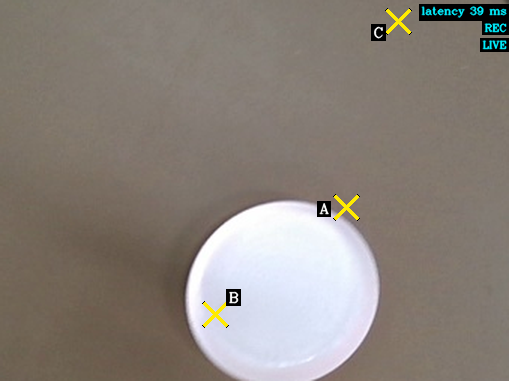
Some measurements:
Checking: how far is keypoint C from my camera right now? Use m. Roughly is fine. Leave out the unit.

0.56

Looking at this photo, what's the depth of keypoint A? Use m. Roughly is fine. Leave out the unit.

0.57

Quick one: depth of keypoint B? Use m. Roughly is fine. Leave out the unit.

0.56

